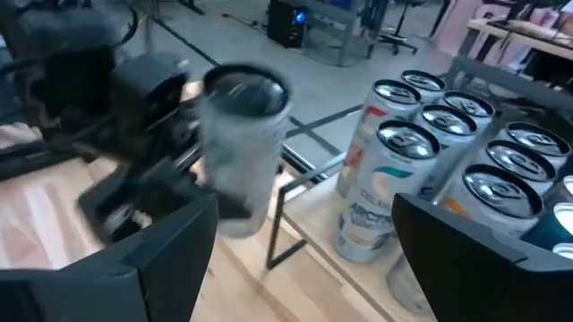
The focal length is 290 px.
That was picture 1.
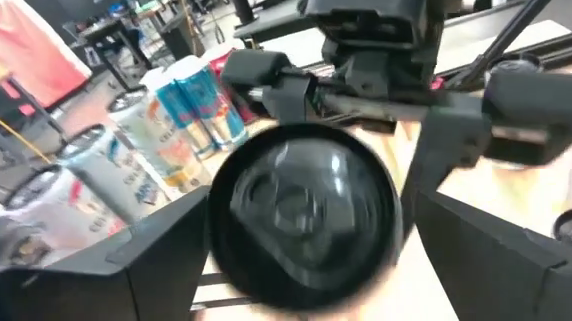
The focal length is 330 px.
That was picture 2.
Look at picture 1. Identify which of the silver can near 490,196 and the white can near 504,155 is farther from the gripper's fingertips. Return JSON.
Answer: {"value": "white can"}
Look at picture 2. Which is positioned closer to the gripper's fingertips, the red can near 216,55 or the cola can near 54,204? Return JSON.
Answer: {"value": "cola can"}
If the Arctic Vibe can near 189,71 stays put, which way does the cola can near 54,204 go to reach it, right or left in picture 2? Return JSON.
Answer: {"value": "right"}
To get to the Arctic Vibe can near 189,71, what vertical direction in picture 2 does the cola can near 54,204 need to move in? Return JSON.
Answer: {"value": "up"}
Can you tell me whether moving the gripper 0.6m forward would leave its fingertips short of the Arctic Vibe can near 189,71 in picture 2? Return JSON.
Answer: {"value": false}
